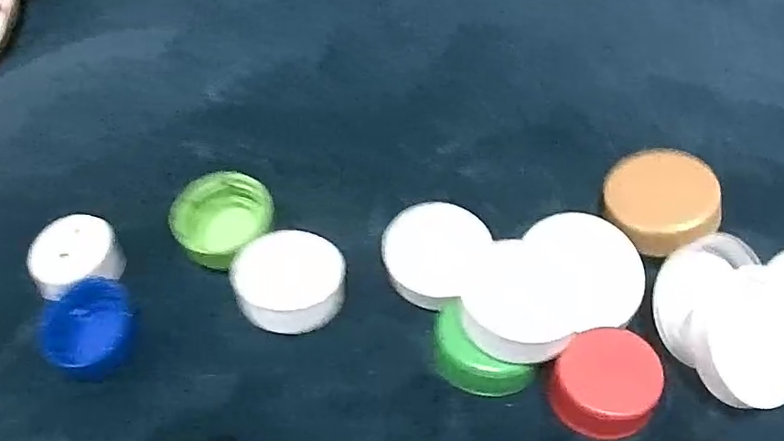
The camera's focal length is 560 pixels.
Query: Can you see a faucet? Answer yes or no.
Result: No.
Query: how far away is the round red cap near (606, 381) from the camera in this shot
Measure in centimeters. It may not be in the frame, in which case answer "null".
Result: 13.7 cm.
